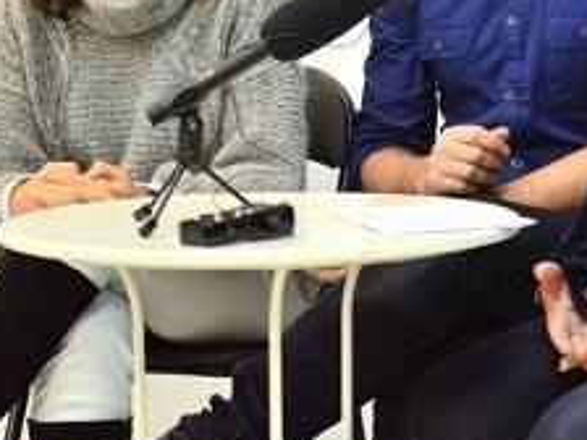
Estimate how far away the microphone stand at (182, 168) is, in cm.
172.9
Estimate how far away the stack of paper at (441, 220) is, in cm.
177.1
